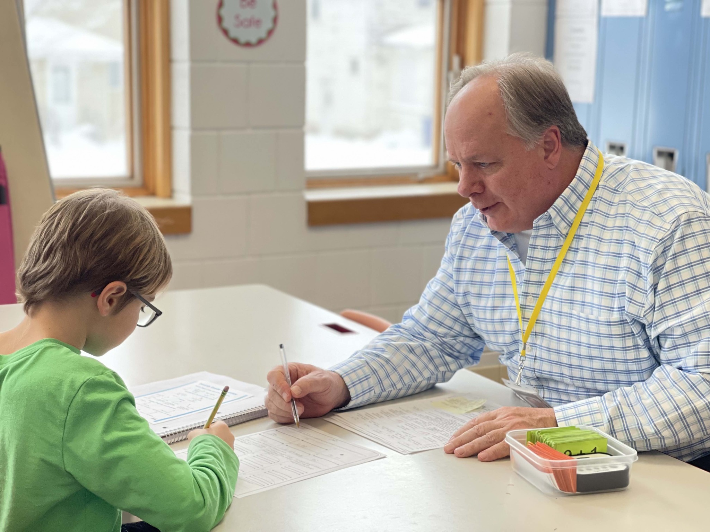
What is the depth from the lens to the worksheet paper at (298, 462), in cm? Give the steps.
Edge pixels: (234, 495), (382, 453)
Real size across the view ≈ 28.8 cm
Size in pixels = √((382 − 234)² + (495 − 453)²) = 154 px
Focal length ≈ 1440 px
Distance from the camera = focal length × real size ÷ size in pixels = 1440 × 28.8 ÷ 154 = 269.3 cm
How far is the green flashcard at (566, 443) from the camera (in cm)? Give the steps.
Edge pixels: (526, 441), (607, 441)
Real size across the view ≈ 13.8 cm
Size in pixels = 607 − 526 = 81 px
Distance from the camera = focal length × real size ÷ size in pixels = 1440 × 13.8 ÷ 81 = 245.3 cm
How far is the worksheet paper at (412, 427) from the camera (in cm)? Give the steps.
Edge pixels: (349, 430), (498, 406)
Real size across the view ≈ 31.9 cm
Size in pixels = √((498 − 349)² + (430 − 406)²) = 151 px
Distance from the camera = focal length × real size ÷ size in pixels = 1440 × 31.9 ÷ 151 = 304.2 cm
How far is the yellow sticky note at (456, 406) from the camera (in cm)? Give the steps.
Edge pixels: (432, 403), (481, 406)
Real size across the view ≈ 10.8 cm
Size in pixels = √((481 − 432)² + (406 − 403)²) = 49 px
Distance from the camera = focal length × real size ÷ size in pixels = 1440 × 10.8 ÷ 49 = 317.4 cm
